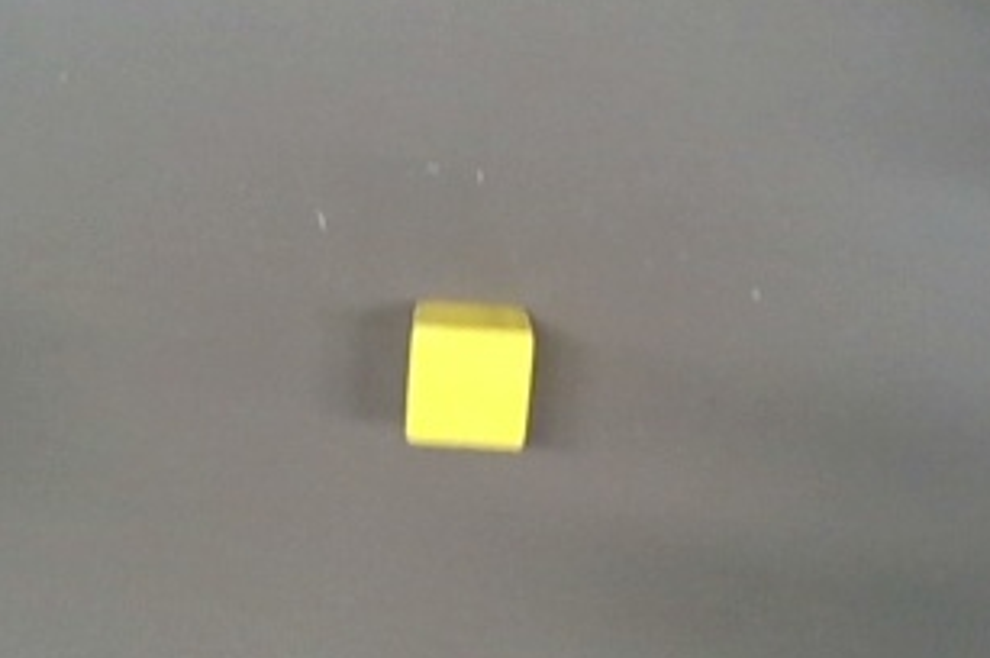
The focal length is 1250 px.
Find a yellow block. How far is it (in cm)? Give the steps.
Location: (475, 346)
Opposite edges: (411, 371), (530, 380)
Span in the image = √((530 - 411)² + (380 - 371)²) = 119 px
Real span ≈ 4.9 cm
Depth = focal length × real span / span in the image = 1250 × 4.9 / 119 = 51.5 cm
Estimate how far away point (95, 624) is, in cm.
59.7
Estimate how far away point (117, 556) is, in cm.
59.0
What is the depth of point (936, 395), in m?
0.548
